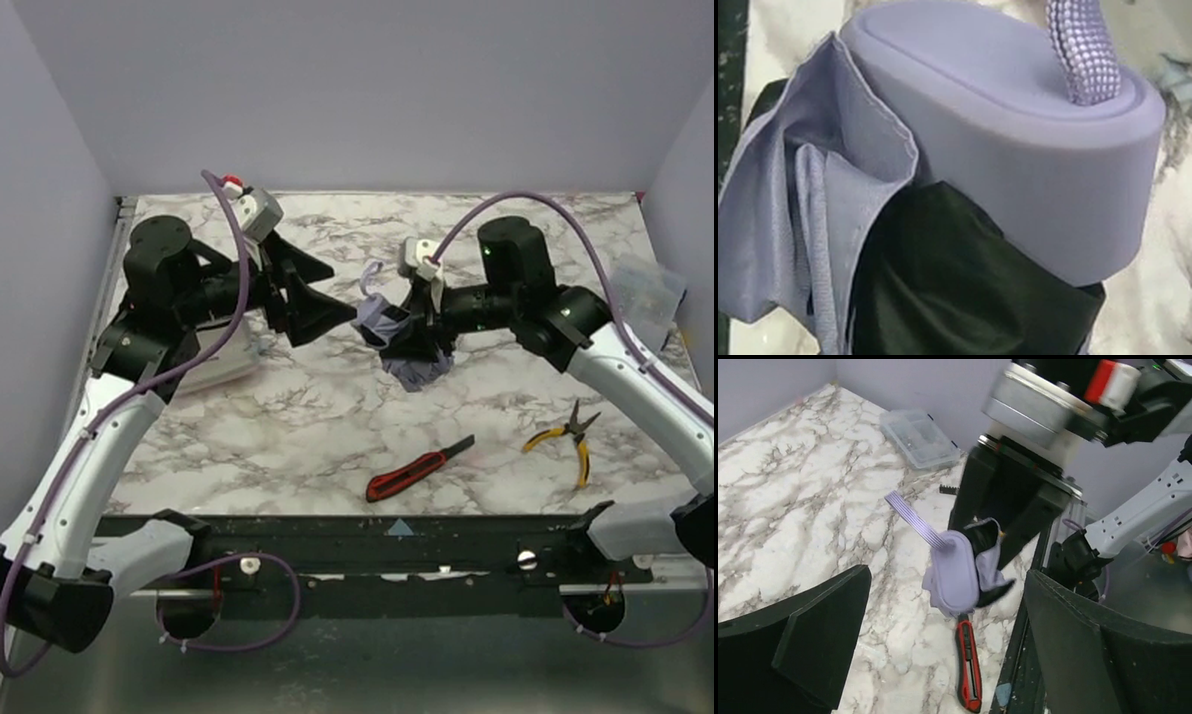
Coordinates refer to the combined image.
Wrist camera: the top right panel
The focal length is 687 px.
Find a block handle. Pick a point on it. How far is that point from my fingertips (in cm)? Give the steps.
Where the fingertips would meet: at (964, 325), depth: about 14.9 cm
Block handle: at (997, 119), depth: about 8.0 cm
Forward = object depth - fingertip depth = 8.0 - 14.9 = -6.9 cm
Right of the fingertips: about 0.7 cm
Down from the fingertips: about -3.3 cm
Distance = sqrt(forward^2 + right^2 + down^2) = sqrt((-6.9)^2 + 0.7^2 + (-3.3)^2) = 7.7 cm
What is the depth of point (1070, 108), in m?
0.082
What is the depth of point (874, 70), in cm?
8.9
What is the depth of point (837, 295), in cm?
8.6
